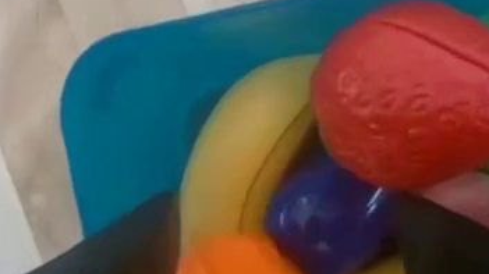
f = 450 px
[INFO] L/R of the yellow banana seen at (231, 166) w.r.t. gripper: left
